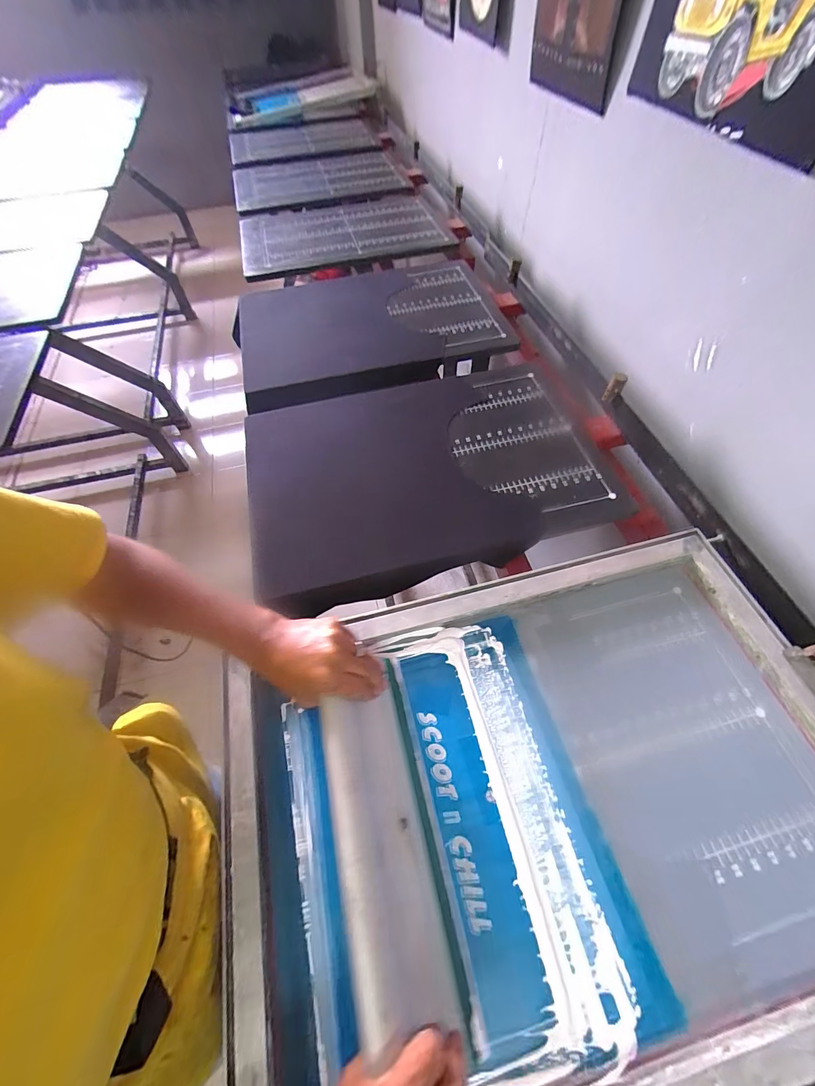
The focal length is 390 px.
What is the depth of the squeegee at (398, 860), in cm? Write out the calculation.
Edge pixels: (330, 700), (398, 1049)
Actual size ≈ 31.6 cm
Size in the image = √((398 - 330)² + (1049 - 700)²) = 356 px
Depth = focal length · actual size / size in the image = 390 · 31.6 / 356 = 34.6 cm
